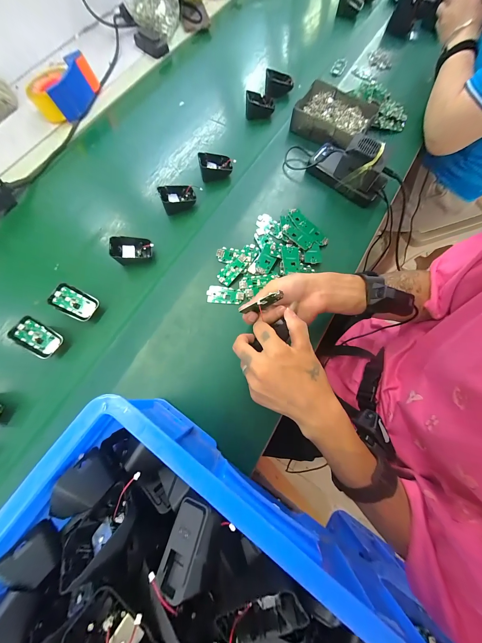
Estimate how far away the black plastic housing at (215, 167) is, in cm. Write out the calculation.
Edge pixels: (199, 167), (232, 167)
True size ≈ 6.9 cm
Size in pixels = 232 - 199 = 33 px
Focal length ≈ 220 px
Distance = focal length · true size / size in pixels = 220 · 6.9 / 33 = 46.0 cm
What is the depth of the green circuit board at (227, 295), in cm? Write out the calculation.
Edge pixels: (206, 293), (244, 297)
True size ≈ 6.9 cm
Size in pixels = √((244 - 206)² + (297 - 293)²) = 38 px
Distance = focal length · true size / size in pixels = 220 · 6.9 / 38 = 39.9 cm
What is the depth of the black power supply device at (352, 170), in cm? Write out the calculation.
Edge pixels: (319, 149), (382, 190)
True size ≈ 14.7 cm
Size in pixels = √((382 - 319)² + (190 - 149)²) = 75 px
Distance = focal length · true size / size in pixels = 220 · 14.7 / 75 = 43.1 cm
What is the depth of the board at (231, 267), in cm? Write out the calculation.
Edge pixels: (220, 283), (249, 256)
True size ≈ 7.2 cm
Size in pixels = √((249 - 220)² + (283 - 256)²) = 40 px
Distance = focal length · true size / size in pixels = 220 · 7.2 / 40 = 39.6 cm
